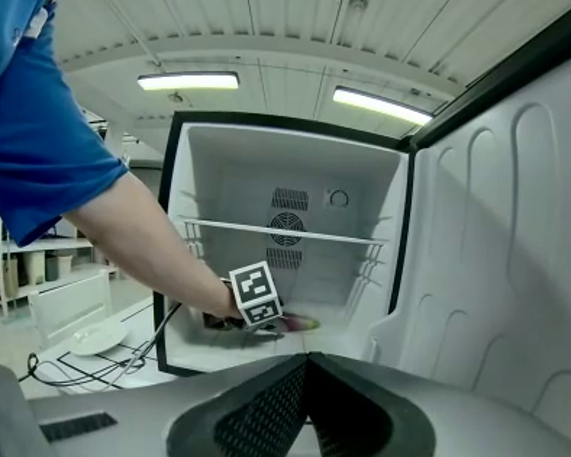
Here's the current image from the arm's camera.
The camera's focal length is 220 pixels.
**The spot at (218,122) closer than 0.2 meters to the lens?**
nope

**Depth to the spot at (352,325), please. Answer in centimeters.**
Looks like 45.2 centimeters.

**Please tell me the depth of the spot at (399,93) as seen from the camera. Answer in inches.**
Looks like 88.0 inches.

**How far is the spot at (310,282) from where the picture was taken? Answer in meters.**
It's 0.540 meters away.

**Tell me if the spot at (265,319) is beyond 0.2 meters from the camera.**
yep

